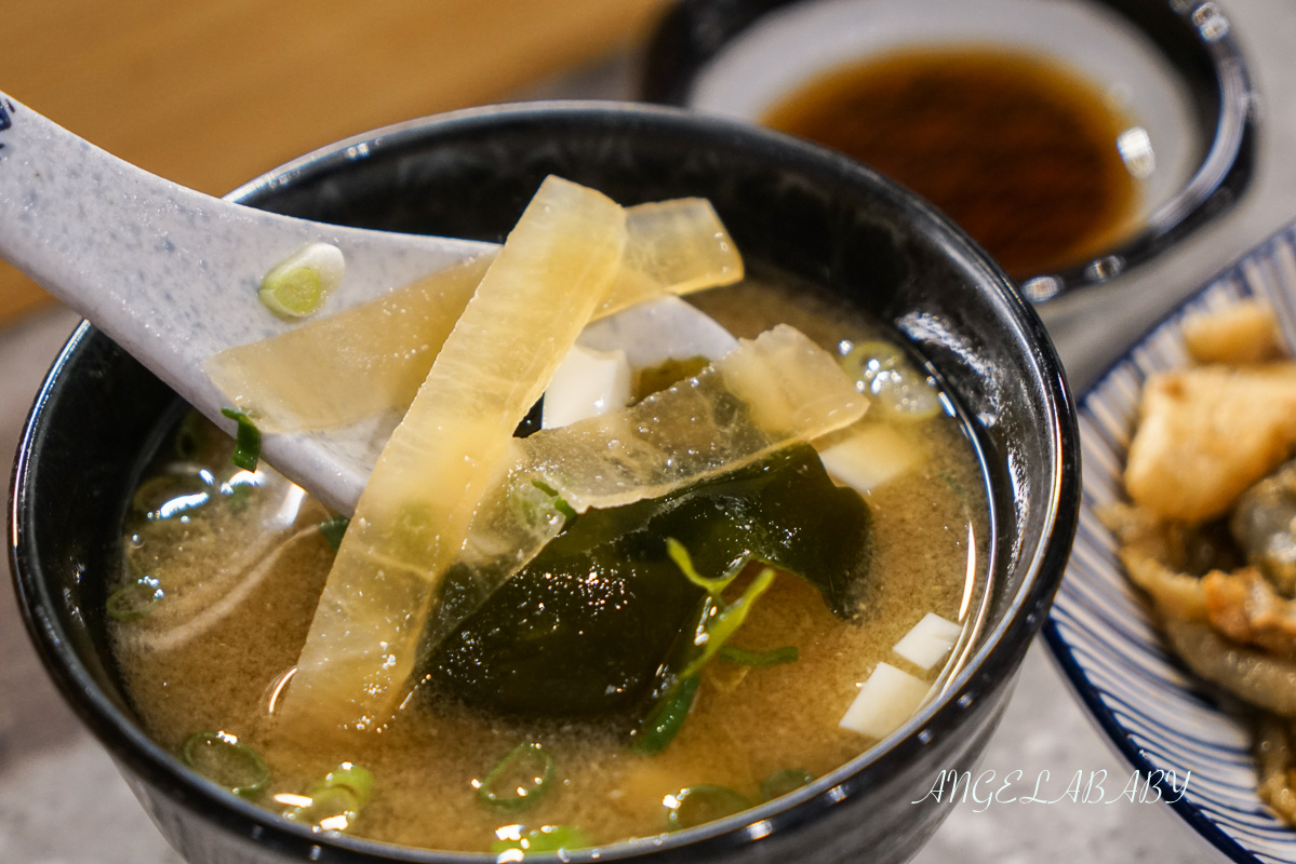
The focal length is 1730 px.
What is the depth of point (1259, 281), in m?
0.270
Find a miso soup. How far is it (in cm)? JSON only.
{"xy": [549, 726], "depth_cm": 18.2}
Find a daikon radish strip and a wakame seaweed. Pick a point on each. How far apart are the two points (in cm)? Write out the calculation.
Daikon radish strip: pixel (451, 457), depth ≈ 18.0 cm
Wakame seaweed: pixel (643, 592), depth ≈ 18.0 cm
Difference in the image plane ≈ 2.4 cm
Depth difference = 18.0 - 18.0 = 0.0 cm
Straight-line distance = √(difference in the image plane² + depth difference²) = √(2.4² + 0.0²) = 2.4 cm
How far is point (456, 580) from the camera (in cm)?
18.0
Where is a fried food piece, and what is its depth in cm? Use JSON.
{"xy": [1234, 335], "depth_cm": 26.1}
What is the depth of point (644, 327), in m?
0.213
